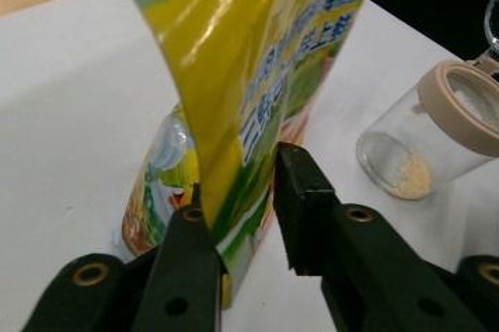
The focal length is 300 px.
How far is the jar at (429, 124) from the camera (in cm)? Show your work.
Physical span ~ 7.2 cm
Endpoints: (403, 96), (471, 169)
Span in pixels = sqrt((471 - 403)**2 + (169 - 96)**2) = 100 px
Depth = focal length * physical span / span in pixels = 300 * 7.2 / 100 = 21.6 cm
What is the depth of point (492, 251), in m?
0.27
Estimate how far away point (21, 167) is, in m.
0.19
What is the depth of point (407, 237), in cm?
24.9
